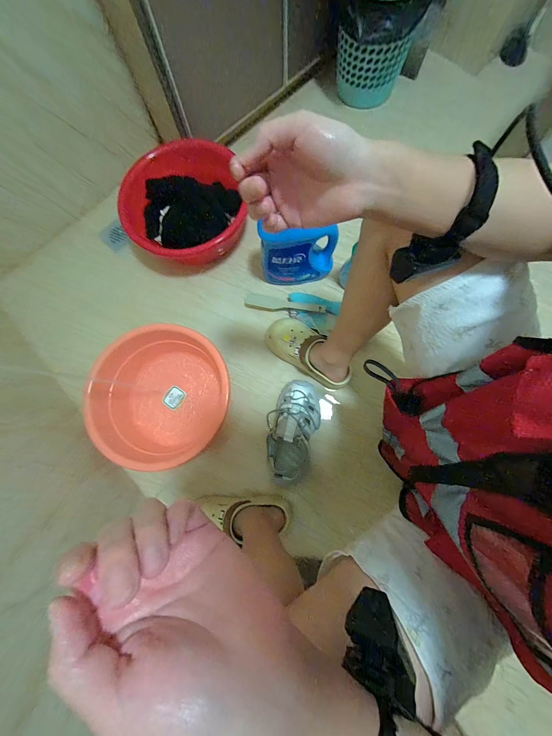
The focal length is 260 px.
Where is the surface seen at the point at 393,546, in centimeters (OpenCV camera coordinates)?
(15.0, 22.6, 33.4)

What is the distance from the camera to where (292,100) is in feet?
2.74

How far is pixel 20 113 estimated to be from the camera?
0.61m

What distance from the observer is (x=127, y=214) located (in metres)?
0.72

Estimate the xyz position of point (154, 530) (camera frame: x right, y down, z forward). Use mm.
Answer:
(-64, 85, 138)

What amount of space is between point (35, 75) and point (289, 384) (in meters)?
0.90

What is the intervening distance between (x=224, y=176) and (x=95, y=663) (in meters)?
0.92

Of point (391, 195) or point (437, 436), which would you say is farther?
point (437, 436)

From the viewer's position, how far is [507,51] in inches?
32.53

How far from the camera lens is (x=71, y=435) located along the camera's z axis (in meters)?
0.61

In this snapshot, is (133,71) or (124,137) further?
(124,137)

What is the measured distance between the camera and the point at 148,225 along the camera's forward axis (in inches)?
29.49

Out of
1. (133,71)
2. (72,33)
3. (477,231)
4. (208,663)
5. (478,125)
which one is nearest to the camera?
(208,663)

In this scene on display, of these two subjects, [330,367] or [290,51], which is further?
[290,51]

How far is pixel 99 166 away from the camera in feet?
2.54

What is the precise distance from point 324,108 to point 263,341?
83.8 cm

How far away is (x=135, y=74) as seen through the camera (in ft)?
2.21

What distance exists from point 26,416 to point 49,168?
0.67 meters

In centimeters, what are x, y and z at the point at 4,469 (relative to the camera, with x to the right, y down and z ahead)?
(-44.9, 16.7, 43.4)

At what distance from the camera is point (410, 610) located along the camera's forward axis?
0.861 ft

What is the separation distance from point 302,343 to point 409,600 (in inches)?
19.45

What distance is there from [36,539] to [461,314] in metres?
0.68

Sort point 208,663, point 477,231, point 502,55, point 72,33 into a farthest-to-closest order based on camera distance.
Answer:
point 502,55 → point 72,33 → point 477,231 → point 208,663
